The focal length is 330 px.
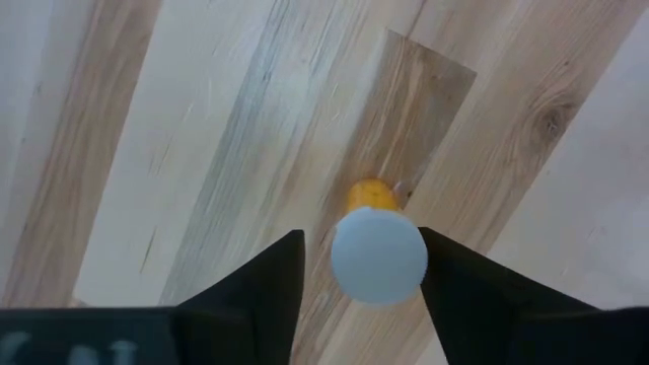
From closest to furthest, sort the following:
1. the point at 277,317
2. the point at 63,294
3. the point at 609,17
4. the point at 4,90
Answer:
the point at 277,317, the point at 609,17, the point at 4,90, the point at 63,294

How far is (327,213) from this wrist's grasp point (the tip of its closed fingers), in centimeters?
4.4

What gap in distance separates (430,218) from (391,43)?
77mm

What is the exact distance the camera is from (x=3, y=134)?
0.156 meters

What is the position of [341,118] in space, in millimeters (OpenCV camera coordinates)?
(6, -29, 142)

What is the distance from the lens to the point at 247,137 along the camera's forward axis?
0.482 ft

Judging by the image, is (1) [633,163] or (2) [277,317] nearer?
(2) [277,317]

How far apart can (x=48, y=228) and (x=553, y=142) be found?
0.242 metres

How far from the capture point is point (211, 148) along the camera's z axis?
14.9cm

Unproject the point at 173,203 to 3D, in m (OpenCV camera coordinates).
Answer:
(-0.073, 0.008, 0.156)

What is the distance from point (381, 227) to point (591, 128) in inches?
4.36

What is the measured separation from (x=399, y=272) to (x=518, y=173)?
87 mm

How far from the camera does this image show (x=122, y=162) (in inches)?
6.07

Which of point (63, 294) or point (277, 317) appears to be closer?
point (277, 317)

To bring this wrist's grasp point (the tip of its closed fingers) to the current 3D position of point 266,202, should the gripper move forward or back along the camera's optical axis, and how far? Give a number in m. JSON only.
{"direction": "forward", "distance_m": 0.043}

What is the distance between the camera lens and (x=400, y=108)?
5.47 inches

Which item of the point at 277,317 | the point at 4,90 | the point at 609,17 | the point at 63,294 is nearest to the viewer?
the point at 277,317

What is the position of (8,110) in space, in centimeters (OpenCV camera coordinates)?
(-15.0, -3.6, 15.3)

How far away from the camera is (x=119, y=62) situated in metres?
0.144

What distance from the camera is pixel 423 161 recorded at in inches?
5.63

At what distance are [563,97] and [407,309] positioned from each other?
0.115 m

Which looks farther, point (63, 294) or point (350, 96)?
point (63, 294)

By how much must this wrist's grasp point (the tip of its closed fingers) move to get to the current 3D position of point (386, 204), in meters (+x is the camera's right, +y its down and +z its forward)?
(0.010, -0.013, 0.004)

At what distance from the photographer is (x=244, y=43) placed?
0.138 metres

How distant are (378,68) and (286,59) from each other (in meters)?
0.039

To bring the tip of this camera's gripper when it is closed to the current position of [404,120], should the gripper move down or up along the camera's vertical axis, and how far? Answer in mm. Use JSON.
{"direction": "up", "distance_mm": 47}

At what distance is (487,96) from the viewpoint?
0.443ft
